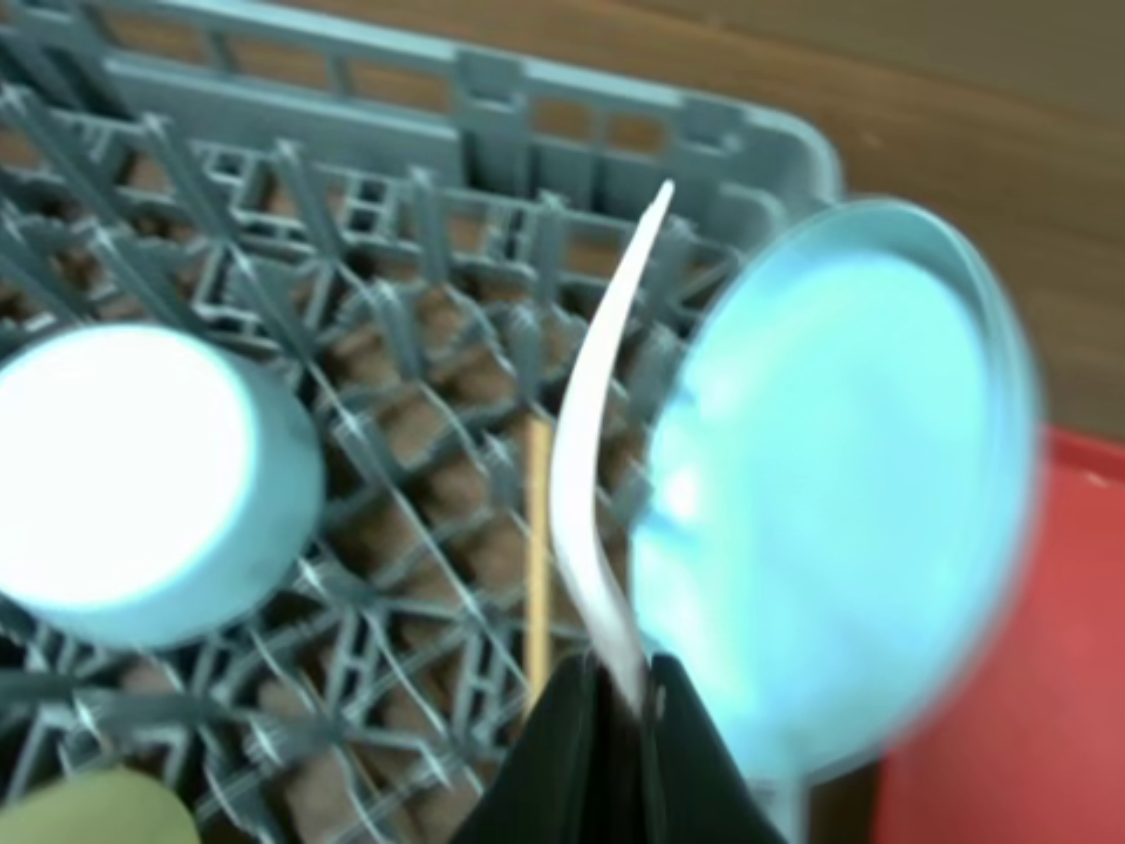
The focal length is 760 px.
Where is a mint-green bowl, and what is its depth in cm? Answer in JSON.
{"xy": [123, 479], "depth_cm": 24.6}
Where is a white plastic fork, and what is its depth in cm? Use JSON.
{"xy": [577, 470], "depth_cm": 10.3}
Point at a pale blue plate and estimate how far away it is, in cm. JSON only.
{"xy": [837, 491], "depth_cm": 25.3}
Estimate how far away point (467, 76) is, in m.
0.323
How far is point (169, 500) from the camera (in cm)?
24.6
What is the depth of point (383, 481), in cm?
31.5
